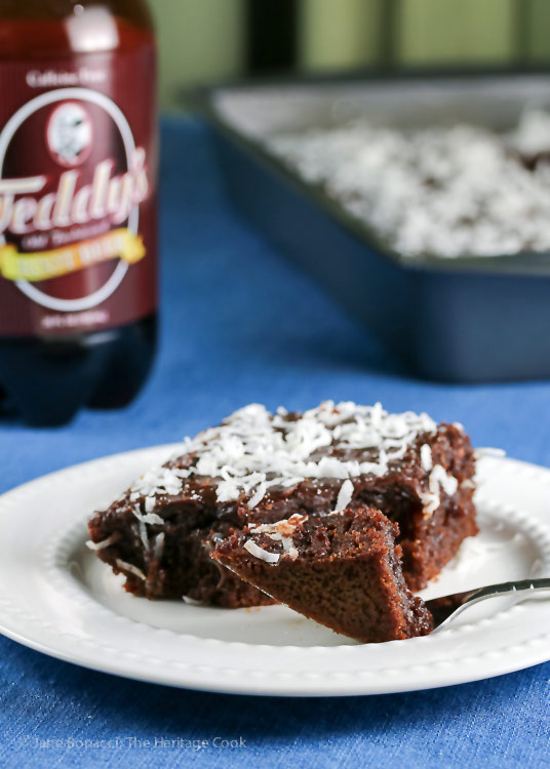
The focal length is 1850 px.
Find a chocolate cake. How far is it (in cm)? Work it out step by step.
Pixel: (289, 487)
Edges: (89, 530), (471, 459)
Size in the image = sqrt((471 - 89)^2 + (530 - 459)^2) = 389 px
Real size: about 9.5 cm
Distance from the camera = focal length * real size / size in the image = 1850 * 9.5 / 389 = 45.2 cm
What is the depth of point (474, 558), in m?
0.469
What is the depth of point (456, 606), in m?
0.428
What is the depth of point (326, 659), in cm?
39.4
